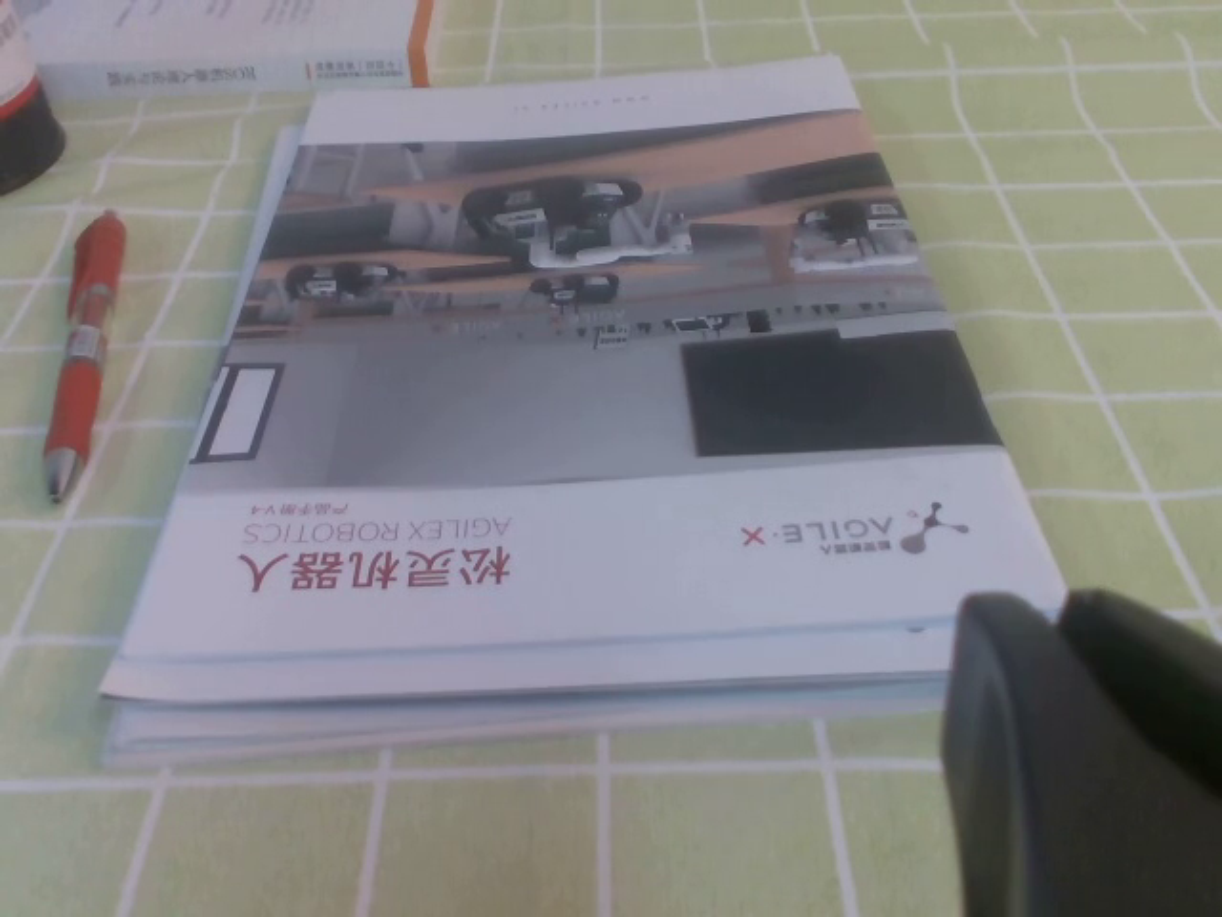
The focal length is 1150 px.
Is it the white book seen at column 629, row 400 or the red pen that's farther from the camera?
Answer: the red pen
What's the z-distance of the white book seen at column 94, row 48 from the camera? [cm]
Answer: 50.2 cm
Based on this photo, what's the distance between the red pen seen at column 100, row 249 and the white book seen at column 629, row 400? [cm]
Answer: 20.3 cm
